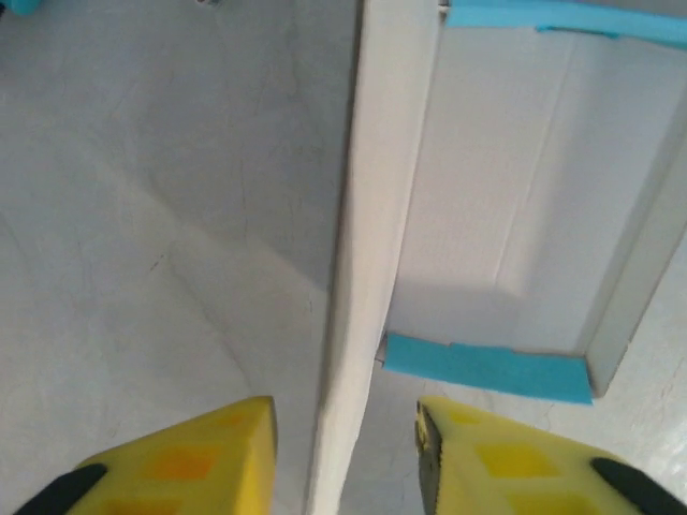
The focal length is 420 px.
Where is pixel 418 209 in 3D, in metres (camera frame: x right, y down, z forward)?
(0.047, -0.029, 0.251)

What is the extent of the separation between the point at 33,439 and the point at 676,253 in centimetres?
54.5

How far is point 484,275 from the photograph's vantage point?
261 millimetres

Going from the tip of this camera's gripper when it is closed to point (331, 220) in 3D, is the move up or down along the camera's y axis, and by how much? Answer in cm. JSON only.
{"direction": "up", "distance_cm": 5.9}

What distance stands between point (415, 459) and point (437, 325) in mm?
126

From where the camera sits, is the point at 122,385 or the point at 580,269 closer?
the point at 580,269

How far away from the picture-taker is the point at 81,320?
13.04 inches

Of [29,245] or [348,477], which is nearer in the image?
[29,245]

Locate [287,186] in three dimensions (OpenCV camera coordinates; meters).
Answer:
(-0.031, -0.045, 0.258)

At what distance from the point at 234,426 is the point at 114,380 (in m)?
0.332

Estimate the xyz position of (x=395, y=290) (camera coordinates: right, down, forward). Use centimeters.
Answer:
(3.7, 2.0, 27.5)

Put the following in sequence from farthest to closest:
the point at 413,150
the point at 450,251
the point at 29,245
the point at 29,245
the point at 450,251
the point at 413,150

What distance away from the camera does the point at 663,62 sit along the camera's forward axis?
202mm

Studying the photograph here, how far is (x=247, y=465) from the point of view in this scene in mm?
70

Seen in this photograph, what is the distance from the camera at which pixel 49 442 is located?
0.402 metres

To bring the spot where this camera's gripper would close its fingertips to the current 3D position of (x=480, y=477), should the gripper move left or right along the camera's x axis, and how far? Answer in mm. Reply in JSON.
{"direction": "right", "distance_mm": 19}

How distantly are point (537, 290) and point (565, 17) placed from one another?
0.148 meters

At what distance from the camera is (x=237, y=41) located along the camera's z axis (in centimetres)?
22.9

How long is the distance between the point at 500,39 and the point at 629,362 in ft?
0.704

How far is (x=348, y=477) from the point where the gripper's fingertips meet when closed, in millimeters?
301

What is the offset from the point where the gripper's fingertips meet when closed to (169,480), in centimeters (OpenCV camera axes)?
(-2.9, 0.0, -2.6)

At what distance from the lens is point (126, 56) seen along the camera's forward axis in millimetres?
242

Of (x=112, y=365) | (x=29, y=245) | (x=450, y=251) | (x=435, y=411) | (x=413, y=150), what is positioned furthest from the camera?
(x=112, y=365)

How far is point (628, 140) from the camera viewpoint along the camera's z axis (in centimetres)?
21.8

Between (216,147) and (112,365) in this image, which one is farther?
(112,365)

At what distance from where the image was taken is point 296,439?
34.6 cm

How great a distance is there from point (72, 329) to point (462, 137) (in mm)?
326
